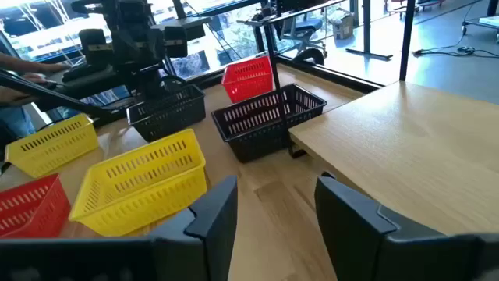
Given the black basket located at x=160, y=116 and the red basket located at x=33, y=222, the closer one to the gripper is the red basket.
